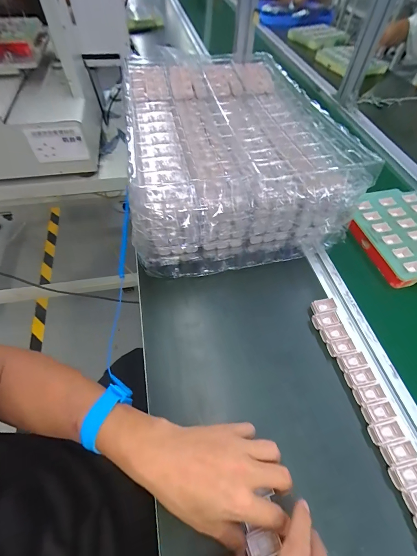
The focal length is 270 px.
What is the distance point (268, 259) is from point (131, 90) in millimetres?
425

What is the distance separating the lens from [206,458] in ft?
0.831

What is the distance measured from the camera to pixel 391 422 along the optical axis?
1.086 feet

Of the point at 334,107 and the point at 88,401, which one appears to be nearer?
the point at 88,401

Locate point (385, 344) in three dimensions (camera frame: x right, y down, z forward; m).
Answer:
(0.315, 0.119, 0.486)

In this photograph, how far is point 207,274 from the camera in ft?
1.524

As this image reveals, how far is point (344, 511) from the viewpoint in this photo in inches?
11.46

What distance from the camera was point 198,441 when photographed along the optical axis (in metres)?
0.269

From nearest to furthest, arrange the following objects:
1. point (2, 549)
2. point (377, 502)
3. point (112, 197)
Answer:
point (2, 549), point (377, 502), point (112, 197)

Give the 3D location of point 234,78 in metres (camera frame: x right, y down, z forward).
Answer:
(0.059, -0.454, 0.621)

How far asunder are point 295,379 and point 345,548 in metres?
0.168

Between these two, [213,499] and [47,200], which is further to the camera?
[47,200]

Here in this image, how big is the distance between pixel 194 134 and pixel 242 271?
0.258 m

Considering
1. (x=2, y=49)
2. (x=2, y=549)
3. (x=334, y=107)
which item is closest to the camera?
(x=2, y=549)

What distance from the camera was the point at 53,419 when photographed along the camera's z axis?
283mm

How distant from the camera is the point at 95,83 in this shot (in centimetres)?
87.3

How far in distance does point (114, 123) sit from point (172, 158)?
674 mm

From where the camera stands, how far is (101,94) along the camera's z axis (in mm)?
923

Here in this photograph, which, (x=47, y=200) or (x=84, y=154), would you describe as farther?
(x=47, y=200)

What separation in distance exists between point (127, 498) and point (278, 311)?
12.58 inches

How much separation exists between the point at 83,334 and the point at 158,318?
89.0 centimetres

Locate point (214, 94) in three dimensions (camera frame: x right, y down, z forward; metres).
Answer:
(0.012, -0.373, 0.554)

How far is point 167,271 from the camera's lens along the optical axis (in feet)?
1.483
